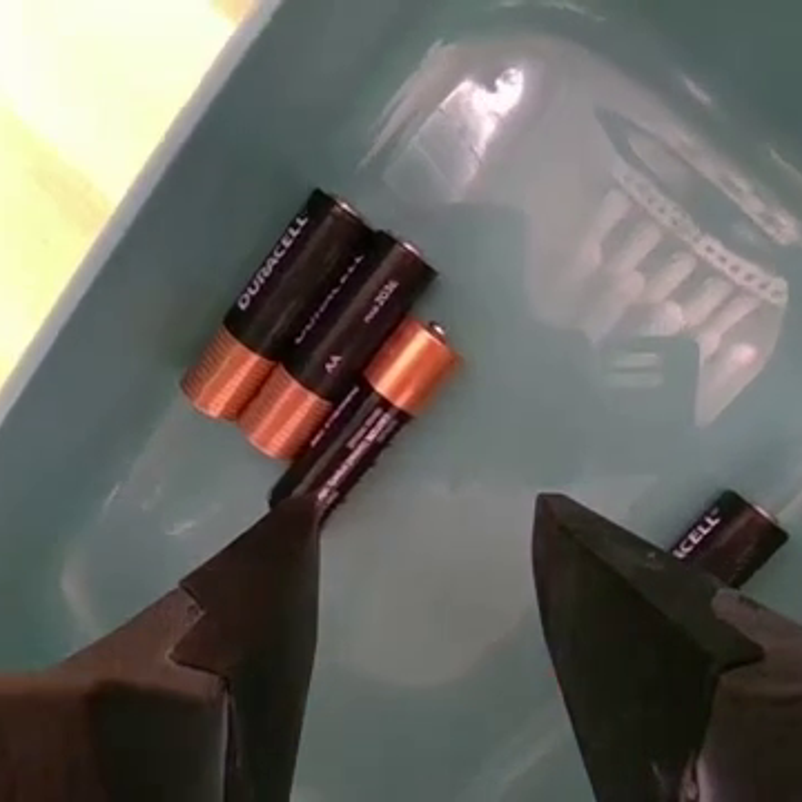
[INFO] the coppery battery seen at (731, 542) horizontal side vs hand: right
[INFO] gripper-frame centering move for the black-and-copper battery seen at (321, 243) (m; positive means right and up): -0.016, 0.037
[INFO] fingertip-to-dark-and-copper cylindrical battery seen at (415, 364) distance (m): 0.040
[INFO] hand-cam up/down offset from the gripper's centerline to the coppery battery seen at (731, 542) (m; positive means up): -0.018
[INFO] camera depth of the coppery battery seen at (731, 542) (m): 0.140
